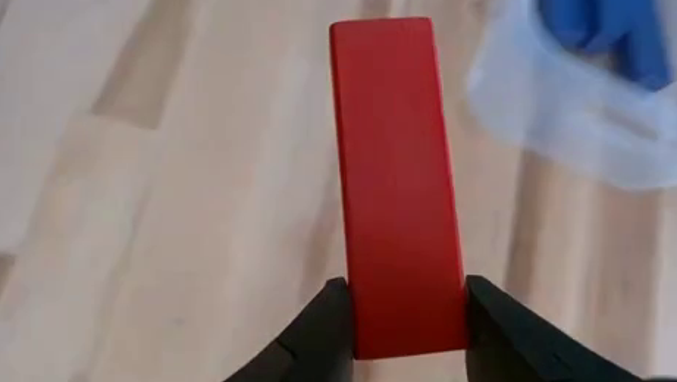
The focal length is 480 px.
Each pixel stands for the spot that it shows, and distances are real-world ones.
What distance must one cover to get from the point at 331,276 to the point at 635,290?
164 millimetres

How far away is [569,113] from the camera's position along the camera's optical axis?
265 millimetres

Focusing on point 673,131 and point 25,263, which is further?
point 673,131

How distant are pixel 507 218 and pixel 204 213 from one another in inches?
5.94

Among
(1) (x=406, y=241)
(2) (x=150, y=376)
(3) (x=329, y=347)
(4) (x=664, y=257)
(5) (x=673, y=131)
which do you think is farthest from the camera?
(5) (x=673, y=131)

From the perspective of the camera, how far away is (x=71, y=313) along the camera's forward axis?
8.02 inches

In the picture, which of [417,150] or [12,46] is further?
[12,46]

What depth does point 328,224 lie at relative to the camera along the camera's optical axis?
0.23 meters

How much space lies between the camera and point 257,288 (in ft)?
0.71

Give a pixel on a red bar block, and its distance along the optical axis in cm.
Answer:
(391, 143), 10.4 cm

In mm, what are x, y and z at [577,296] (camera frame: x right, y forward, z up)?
(124, 239, -54)

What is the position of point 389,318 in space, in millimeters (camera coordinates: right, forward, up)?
(10, 95, -26)

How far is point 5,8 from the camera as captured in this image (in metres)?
0.23

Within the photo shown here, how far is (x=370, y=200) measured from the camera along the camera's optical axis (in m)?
0.10

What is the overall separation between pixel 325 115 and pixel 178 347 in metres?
0.13

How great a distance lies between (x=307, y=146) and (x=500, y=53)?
0.12 meters

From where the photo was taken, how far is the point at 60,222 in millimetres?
212

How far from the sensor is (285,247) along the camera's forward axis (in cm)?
22.4
